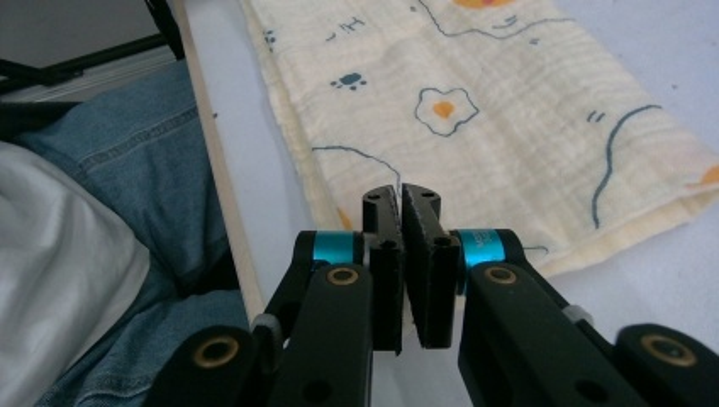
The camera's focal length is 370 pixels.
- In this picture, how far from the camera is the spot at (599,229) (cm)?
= 13.2
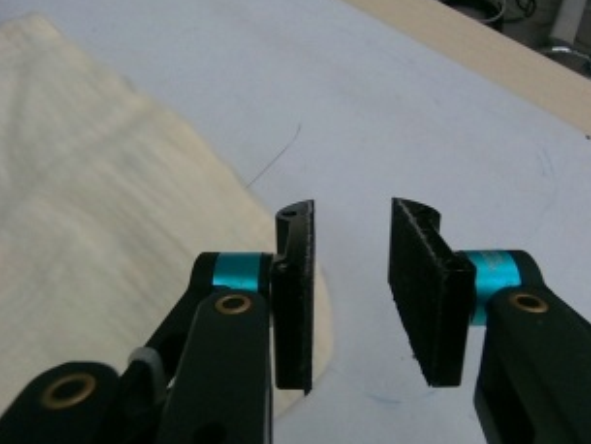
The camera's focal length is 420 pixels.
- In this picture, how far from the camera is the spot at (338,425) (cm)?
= 16.4
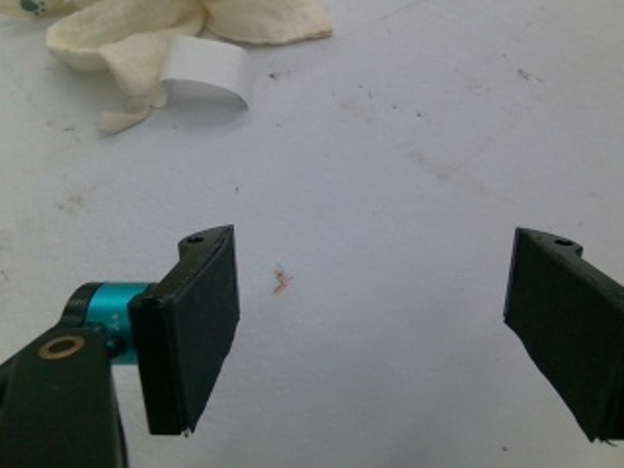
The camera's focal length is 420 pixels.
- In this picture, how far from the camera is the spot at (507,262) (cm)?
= 16.9
